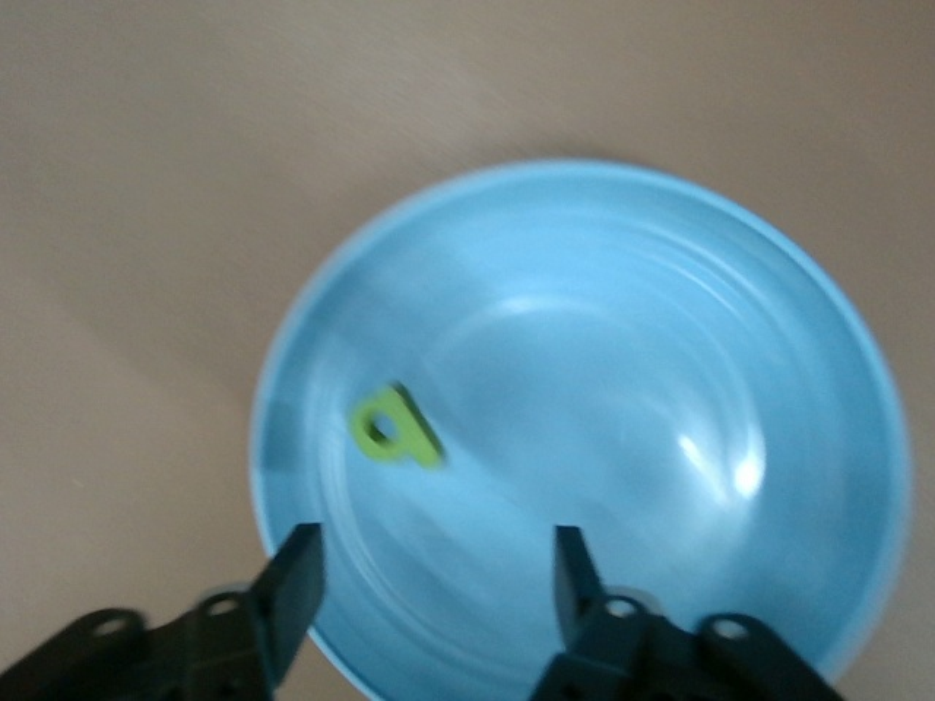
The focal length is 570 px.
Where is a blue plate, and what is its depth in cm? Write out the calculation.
Position in the image: (631, 365)
Opposite edges: (253, 451), (897, 402)
Apparent size = sqrt((897 - 253)^2 + (451 - 402)^2) = 646 px
Real size: about 19.5 cm
Distance = focal length * real size / apparent size = 570 * 19.5 / 646 = 17.2 cm
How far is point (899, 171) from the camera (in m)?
0.17
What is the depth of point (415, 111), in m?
0.19
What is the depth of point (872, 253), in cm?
17.7
